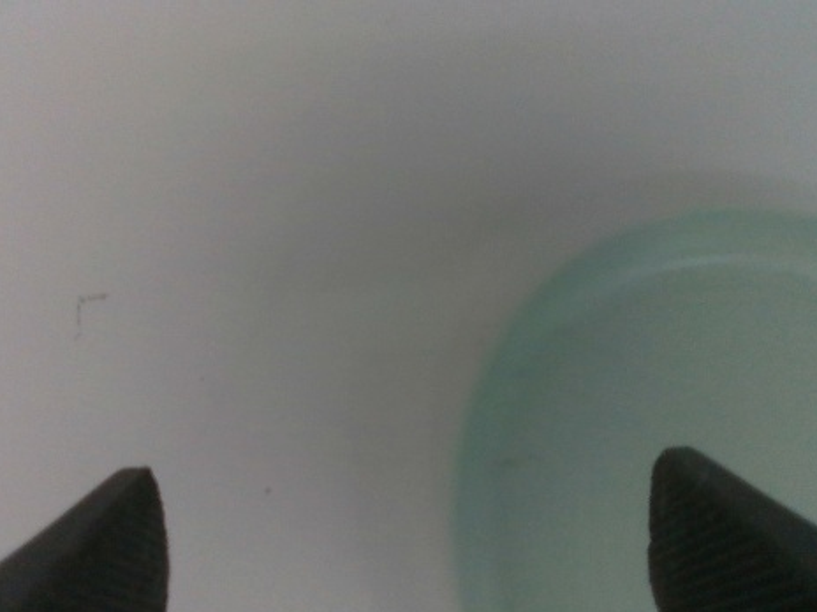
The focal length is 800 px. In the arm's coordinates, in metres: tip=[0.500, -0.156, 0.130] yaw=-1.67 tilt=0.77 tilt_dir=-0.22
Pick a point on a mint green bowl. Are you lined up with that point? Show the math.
Mint green bowl: at (705, 396)
Where the gripper would land if lowered straight down: (378, 564)
Gap right in the picture ≈ 0.090 m
Gap up in the picture ≈ 0.041 m
Picture right, in the arm's axes = (cos(yaw), sin(yaw)) = (cos(-1.67), sin(-1.67)) = (-0.099, -0.995)
Picture up, in the arm's axes = (-sin(yaw), cos(yaw)) = (0.995, -0.099)
Move = gap right × picture right + gap up × picture up = 0.090 × (-0.099, -0.995) + 0.041 × (0.995, -0.099) = (0.032, -0.094) m
New position = tip + move = (0.500, -0.156) + (0.032, -0.094) = (0.532, -0.250) m
Distance to move = √(0.032² + (-0.094)²) = 0.099 m
Lined up (within 0.02 m)? 0.099 ≥ 0.02, so no
